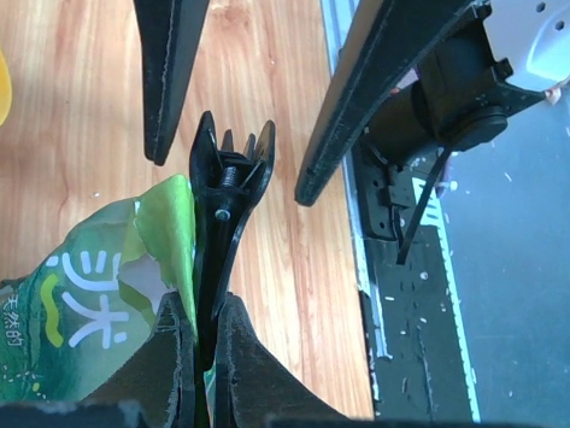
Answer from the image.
Looking at this photo, what's the depth of the surface at [119, 119]? [centimetres] -> 35.3 centimetres
Looking at this photo, what's the depth of the surface at [170, 293]? [centimetres] -> 13.0 centimetres
Looking at this photo, what's the depth of the surface at [304, 183]? [centimetres] -> 15.9 centimetres
Looking at this photo, what's the depth of the surface at [544, 244]? [centimetres] -> 67.5 centimetres
Looking at this photo, what's the depth of the surface at [322, 318]? [centimetres] -> 41.2 centimetres
Looking at this photo, what's the depth of the surface at [526, 279]? [centimetres] -> 62.0 centimetres
Is distance camera to the surface at [188, 387] smaller than 4 centimetres? True or false? -> false
